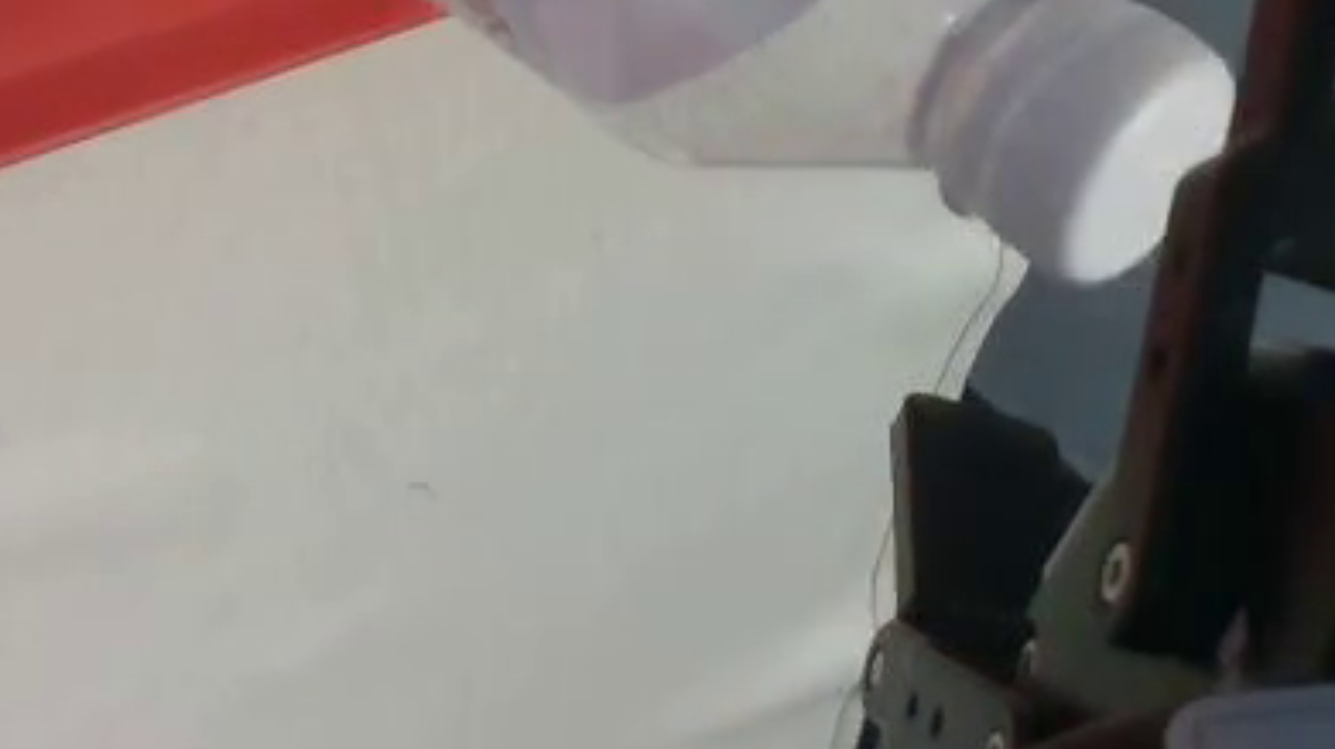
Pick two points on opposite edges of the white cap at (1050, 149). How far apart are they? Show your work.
Actual span ≈ 3.0 cm
Edges: (996, 230), (1146, 9)
Span in the image = √((1146 - 996)² + (230 - 9)²) = 267 px
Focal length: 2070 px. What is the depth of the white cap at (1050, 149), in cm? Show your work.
Depth = focal length × actual span / span in the image = 2070 × 3.0 / 267 = 23.3 cm
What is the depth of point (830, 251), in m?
0.689
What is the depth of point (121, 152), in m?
0.437
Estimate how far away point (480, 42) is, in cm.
49.9
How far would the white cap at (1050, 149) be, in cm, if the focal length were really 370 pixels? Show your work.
Depth = focal length × actual span / span in the image = 370 × 3.0 / 267 = 4.2 cm
